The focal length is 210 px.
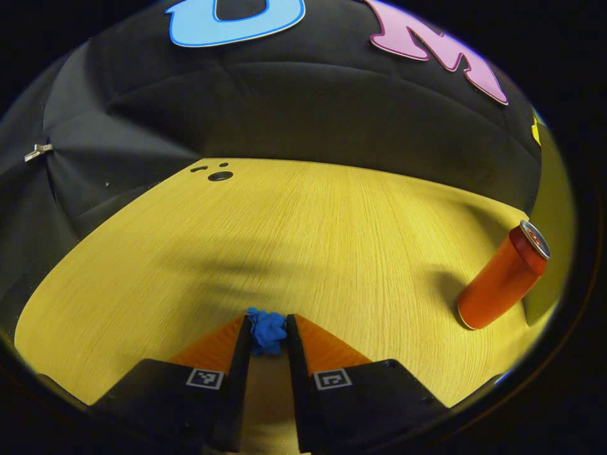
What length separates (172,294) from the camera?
0.510 ft

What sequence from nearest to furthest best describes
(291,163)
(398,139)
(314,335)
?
(314,335)
(398,139)
(291,163)

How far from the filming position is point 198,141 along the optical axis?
0.423 m

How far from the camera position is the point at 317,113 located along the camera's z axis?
0.343 meters

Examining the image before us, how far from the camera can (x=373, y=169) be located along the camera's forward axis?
451 millimetres

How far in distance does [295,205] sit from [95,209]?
23.91 inches

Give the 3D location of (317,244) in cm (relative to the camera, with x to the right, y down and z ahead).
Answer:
(1.7, 2.2, 23.4)

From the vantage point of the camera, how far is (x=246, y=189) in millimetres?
341

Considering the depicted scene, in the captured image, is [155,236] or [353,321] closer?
[353,321]

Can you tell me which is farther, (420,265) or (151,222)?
(151,222)

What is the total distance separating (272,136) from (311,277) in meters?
0.360

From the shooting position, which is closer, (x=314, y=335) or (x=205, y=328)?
(x=314, y=335)

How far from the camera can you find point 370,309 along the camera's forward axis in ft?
0.538

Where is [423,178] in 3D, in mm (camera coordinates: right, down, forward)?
(298, -134, 424)

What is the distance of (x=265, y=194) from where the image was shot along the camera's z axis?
12.82 inches

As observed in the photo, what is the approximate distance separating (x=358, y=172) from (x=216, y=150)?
35.3 centimetres

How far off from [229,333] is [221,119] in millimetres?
457

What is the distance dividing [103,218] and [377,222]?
2.356ft

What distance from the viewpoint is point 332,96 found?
30.6cm

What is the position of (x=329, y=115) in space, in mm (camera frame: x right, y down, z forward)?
(61, -246, 343)

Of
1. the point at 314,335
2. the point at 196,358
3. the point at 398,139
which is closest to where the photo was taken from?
the point at 196,358

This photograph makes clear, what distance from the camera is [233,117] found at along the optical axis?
1.199 feet

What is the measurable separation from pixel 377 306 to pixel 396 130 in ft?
1.200
